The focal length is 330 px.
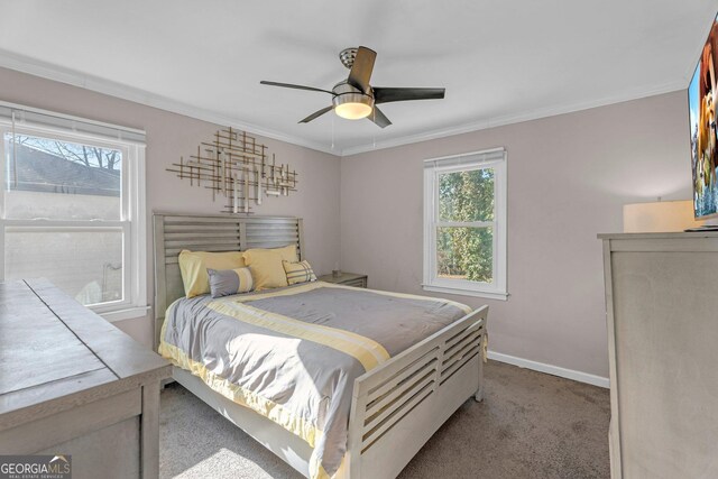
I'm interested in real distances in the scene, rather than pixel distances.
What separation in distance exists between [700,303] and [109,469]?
1402 millimetres

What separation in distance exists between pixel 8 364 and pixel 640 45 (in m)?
3.23

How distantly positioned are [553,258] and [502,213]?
0.65 m

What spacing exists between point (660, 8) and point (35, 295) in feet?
10.8

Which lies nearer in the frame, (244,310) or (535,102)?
(244,310)

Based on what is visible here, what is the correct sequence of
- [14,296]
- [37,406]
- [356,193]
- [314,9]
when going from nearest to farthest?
[37,406] → [14,296] → [314,9] → [356,193]

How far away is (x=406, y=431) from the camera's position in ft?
5.98

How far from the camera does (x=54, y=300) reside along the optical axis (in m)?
1.26

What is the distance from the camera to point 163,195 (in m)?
3.05

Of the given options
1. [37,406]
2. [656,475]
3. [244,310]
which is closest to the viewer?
[37,406]

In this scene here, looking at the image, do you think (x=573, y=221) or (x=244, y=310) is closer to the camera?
(x=244, y=310)

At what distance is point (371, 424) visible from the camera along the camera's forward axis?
5.25 feet

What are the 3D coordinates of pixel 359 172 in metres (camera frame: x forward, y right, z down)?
(4.62, 0.01, -0.94)

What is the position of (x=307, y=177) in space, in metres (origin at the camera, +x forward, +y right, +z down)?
(4.38, -0.68, -0.82)

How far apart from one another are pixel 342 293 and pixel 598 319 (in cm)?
228

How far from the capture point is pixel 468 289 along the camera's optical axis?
3.71 m

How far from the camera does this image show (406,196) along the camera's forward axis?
4.16 m

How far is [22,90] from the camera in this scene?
234cm

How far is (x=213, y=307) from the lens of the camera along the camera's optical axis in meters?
2.57

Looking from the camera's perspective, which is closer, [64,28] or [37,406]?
[37,406]

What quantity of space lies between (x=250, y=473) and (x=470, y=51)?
9.55ft

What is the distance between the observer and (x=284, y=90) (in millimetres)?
2773

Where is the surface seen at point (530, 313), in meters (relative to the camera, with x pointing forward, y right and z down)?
(3.30, 1.70, 0.74)
